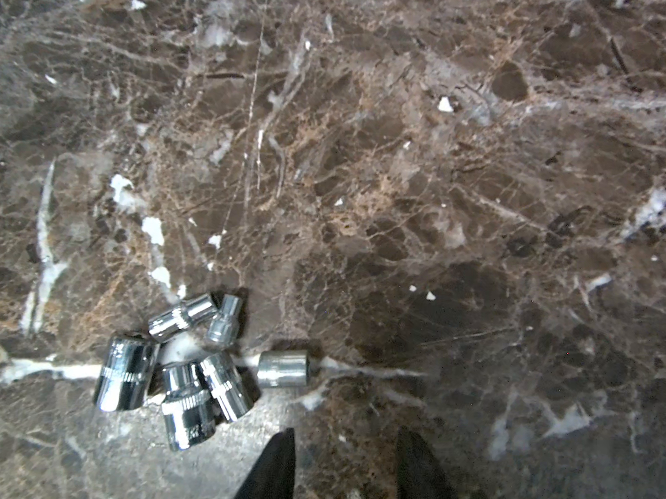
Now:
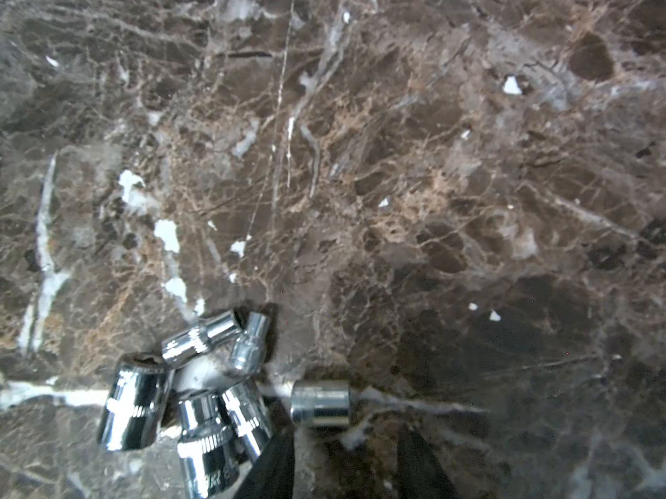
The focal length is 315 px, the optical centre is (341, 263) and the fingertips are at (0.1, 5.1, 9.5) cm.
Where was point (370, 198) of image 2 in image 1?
[327, 199]
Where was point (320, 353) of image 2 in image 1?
[285, 329]
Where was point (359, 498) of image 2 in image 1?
[318, 450]
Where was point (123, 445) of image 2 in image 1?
[115, 405]
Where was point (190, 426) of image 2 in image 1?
[172, 388]
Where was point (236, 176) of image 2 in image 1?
[213, 179]
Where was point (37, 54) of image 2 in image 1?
[37, 73]
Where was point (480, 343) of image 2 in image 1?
[419, 319]
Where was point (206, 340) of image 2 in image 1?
[186, 318]
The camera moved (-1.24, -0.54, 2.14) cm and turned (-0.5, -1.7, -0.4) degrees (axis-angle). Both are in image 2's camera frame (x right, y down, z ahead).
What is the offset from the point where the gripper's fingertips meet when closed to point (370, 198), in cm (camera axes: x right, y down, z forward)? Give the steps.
Match in image 1: (327, 199)
Lens distortion: small
With the camera's turn undone = (327, 199) rotated by (0.5, 1.7, 0.4) degrees = (337, 196)
Shift in x = 337 - 370 = -33 px
Pixels from centre = 337 - 341 = -4 px
Depth = (focal length * move right - pixels from centre * move ahead) / shift = (315 * (-1.24) - (-4) * 2.14) / (-33) = (-390.6 - (-8.56)) / (-33) = -382.04 / (-33) = 11.6 cm
Right of the camera ~ 1.0 cm
Down from the camera ~ -2.2 cm
From the fingertips = (right, down, depth) - fingertips = (1.0, -2.2, 11.6) - (0.1, 5.1, 9.5) = (0.9, -7.3, 2.1) cm
Between the fingers? no
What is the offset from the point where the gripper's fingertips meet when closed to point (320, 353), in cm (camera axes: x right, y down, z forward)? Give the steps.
Match in image 1: (285, 329)
Lens distortion: small
With the camera's turn undone = (285, 329) rotated by (0.5, 1.7, 0.4) degrees = (294, 325)
Shift in y = 325 - 353 = -28 px
Pixels from centre = 325 - 263 = 62 px
Depth = (focal length * move down - pixels from centre * move ahead) / shift = (315 * (-0.54) - 62 * 2.14) / (-28) = (-170.1 - 132.68) / (-28) = -302.78 / (-28) = 10.8 cm
Right of the camera ~ -0.7 cm
Down from the camera ~ 2.9 cm
From the fingertips = (right, down, depth) - fingertips = (-0.7, 2.9, 10.8) - (0.1, 5.1, 9.5) = (-0.8, -2.2, 1.3) cm
Between the fingers? no
